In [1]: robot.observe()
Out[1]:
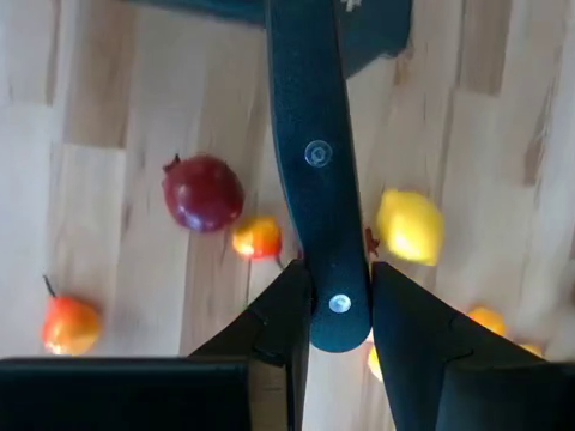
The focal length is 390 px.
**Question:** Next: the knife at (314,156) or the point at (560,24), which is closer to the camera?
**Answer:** the knife at (314,156)

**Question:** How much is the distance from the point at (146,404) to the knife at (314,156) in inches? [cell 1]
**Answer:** about 2.5 in

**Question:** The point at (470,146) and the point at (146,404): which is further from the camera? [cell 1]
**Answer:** the point at (470,146)

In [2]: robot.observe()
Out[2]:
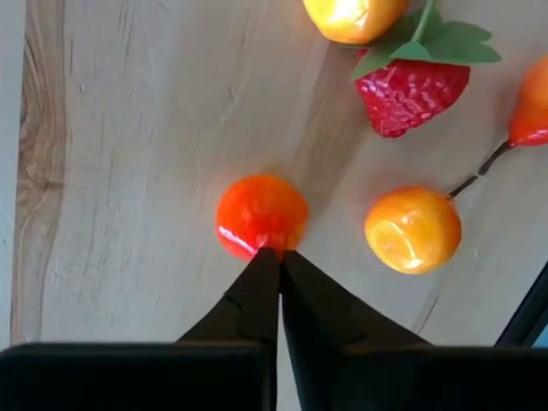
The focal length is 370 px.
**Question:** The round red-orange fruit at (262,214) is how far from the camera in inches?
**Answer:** about 4.6 in

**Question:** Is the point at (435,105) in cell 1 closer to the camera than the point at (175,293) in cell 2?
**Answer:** no

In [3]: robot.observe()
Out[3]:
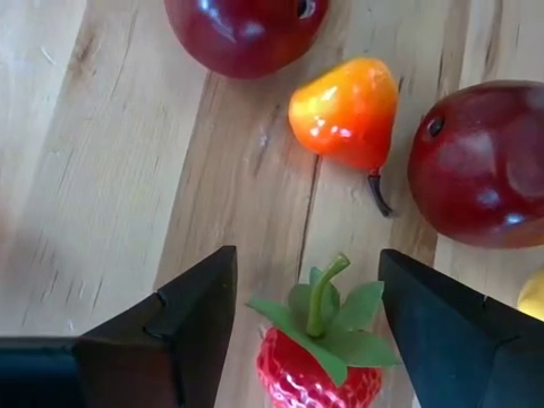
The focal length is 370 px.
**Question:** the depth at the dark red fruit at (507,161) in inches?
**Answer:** about 3.3 in

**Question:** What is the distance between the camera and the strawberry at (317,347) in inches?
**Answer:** about 3.4 in

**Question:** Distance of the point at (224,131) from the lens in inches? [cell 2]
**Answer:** about 5.1 in

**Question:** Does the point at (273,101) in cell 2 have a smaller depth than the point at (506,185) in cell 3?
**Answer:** no

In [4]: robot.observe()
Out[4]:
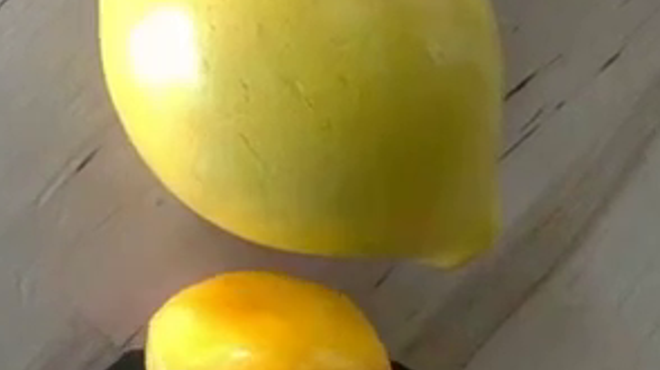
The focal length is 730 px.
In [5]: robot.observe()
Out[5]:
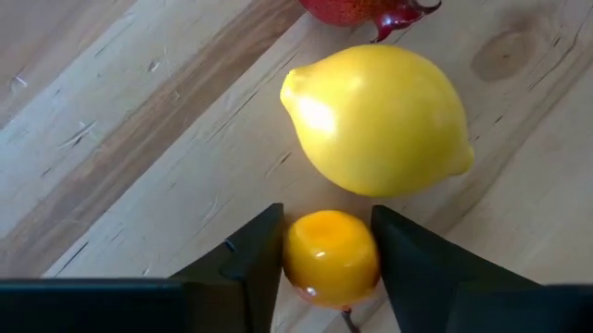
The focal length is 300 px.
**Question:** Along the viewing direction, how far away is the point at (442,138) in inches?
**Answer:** about 3.2 in

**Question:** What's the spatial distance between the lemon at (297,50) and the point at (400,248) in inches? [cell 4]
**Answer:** about 1.1 in

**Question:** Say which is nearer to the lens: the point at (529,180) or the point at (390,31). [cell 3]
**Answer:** the point at (529,180)

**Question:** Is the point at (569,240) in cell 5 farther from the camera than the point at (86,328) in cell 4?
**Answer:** yes

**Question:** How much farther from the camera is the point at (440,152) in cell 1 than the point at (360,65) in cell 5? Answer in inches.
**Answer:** 8.4 in

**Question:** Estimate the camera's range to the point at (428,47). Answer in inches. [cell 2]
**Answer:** about 4.1 in

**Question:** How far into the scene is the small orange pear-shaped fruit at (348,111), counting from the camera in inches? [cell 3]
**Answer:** about 3.9 in

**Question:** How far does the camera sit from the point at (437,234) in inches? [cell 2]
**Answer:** about 5.1 in

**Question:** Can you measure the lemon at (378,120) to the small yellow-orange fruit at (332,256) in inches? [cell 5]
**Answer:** about 1.6 in

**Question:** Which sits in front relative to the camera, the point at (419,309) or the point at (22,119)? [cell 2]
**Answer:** the point at (22,119)

